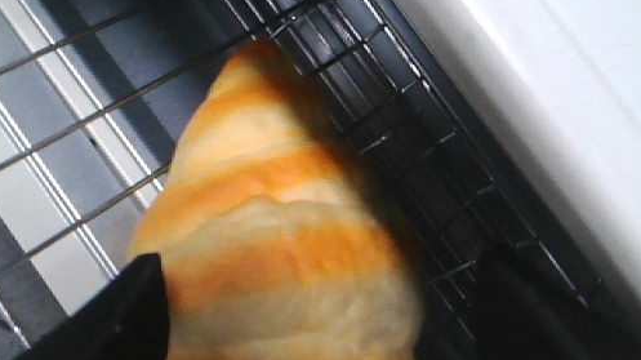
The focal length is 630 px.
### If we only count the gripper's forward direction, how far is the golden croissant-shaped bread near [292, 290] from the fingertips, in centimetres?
1.3 cm.

